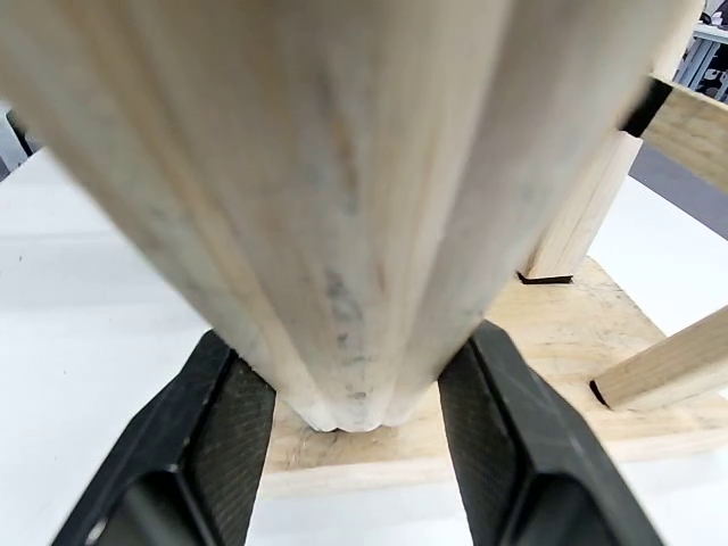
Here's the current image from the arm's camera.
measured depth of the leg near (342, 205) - 0.04 meters
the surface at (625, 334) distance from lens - 0.19 meters
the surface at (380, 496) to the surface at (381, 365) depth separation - 0.07 meters
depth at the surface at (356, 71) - 0.03 meters
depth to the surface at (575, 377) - 0.16 meters
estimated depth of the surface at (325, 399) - 0.08 meters
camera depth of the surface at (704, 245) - 0.30 meters
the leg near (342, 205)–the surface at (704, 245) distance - 0.40 meters
